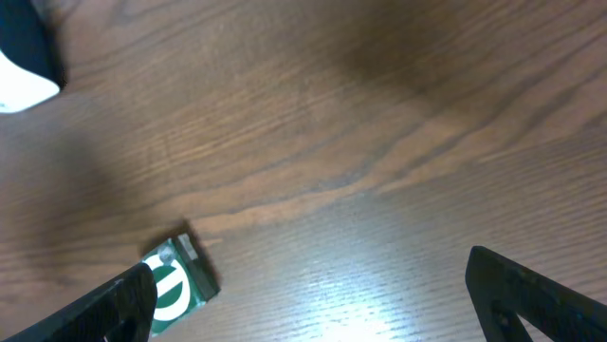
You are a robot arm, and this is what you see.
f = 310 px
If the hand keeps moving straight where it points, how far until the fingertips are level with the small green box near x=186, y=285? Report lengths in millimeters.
Something like 121 mm.
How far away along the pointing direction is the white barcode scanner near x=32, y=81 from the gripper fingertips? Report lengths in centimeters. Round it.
I'd say 24 cm.
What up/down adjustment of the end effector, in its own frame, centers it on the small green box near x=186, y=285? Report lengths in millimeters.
It's 124 mm down.
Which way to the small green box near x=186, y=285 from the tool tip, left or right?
Left, as far as I can tell.
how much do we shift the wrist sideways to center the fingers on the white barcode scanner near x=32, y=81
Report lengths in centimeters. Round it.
27 cm left, roughly.
